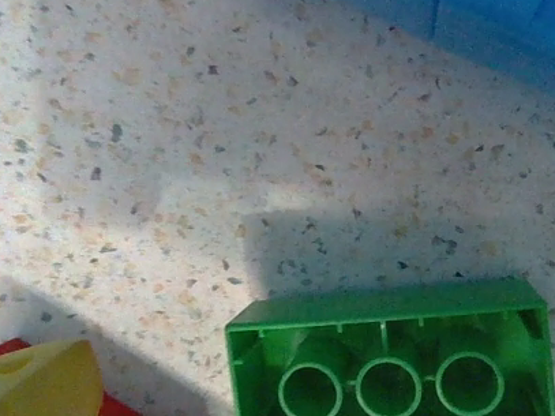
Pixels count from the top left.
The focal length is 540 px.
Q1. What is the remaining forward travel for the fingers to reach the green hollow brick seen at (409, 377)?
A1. Around 14 mm to go.

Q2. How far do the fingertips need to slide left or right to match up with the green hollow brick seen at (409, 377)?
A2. It comes to 10 mm right.

